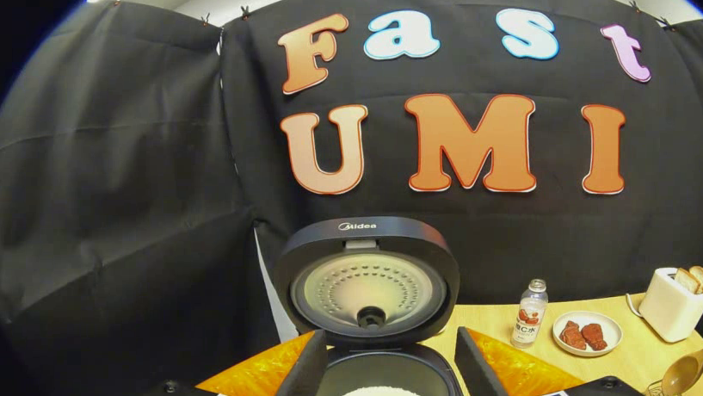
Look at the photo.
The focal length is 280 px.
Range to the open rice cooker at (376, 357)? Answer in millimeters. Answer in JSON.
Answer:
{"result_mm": 373}
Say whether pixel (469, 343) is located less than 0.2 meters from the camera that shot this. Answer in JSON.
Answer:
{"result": true}
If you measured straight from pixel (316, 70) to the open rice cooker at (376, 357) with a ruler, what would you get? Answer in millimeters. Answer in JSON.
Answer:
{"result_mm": 994}
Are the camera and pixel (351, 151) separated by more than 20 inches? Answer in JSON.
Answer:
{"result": true}
